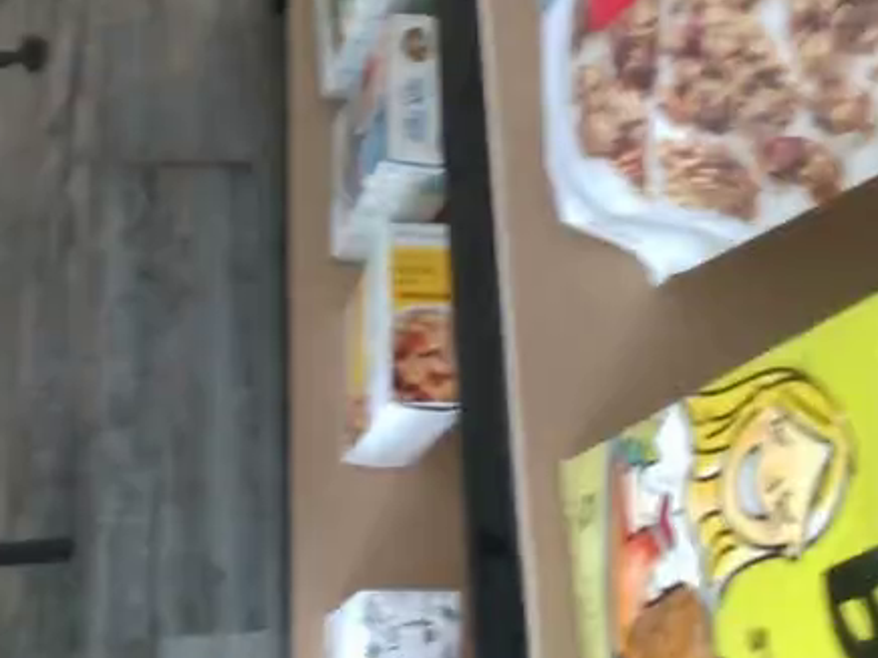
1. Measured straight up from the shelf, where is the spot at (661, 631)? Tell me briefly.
Measured up from the shelf, the spot at (661, 631) is at 5.5cm.
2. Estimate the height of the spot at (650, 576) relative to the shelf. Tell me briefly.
The spot at (650, 576) is 5.3cm above the shelf.
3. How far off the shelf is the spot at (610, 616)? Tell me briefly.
Measured up from the shelf, the spot at (610, 616) is at 2.7cm.
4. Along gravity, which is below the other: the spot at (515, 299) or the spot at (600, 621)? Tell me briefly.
The one that's lower is the spot at (515, 299).
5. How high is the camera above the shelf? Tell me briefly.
The camera is 32.6cm above the shelf.
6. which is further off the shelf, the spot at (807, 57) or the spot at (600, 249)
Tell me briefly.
Of the spot at (807, 57) and the spot at (600, 249), the spot at (807, 57) is higher.
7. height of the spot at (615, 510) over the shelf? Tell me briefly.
The spot at (615, 510) is 3.7cm above the shelf.
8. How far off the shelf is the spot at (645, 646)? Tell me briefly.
Relative to the shelf, the height of the spot at (645, 646) is 4.6cm.
